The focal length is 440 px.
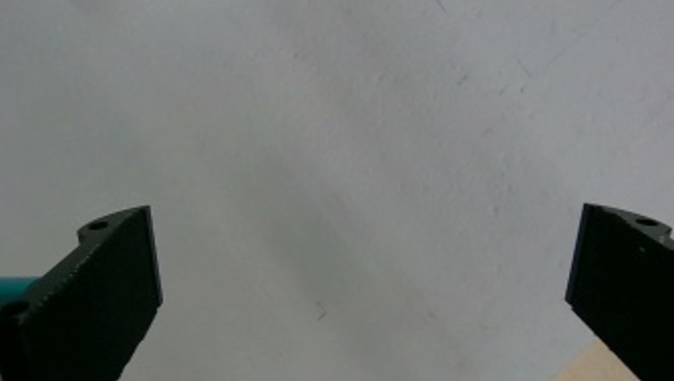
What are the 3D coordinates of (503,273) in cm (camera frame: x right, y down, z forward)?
(8.1, 4.0, 21.6)

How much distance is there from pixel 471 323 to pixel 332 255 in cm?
7.6

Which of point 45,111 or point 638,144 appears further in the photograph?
point 638,144

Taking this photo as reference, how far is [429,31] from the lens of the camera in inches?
8.19

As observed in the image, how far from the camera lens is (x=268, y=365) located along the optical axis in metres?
0.201

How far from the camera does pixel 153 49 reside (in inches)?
7.53

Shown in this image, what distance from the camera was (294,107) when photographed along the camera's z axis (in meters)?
0.200

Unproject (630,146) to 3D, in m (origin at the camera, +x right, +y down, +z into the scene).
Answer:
(0.146, -0.022, 0.224)

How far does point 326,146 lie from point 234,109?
45 mm

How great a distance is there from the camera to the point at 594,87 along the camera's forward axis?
0.722ft

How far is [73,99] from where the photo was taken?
7.36 inches

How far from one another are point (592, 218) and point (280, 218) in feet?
0.435

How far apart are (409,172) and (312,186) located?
4.6cm

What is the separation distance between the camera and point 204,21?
0.636ft

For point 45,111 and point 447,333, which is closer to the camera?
point 45,111

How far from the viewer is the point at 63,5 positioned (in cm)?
18.6

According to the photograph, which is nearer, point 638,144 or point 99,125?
point 99,125

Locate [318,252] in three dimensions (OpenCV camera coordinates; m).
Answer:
(-0.009, 0.029, 0.203)

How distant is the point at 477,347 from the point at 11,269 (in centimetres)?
21.8

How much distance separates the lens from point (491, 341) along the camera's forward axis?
21.6 centimetres
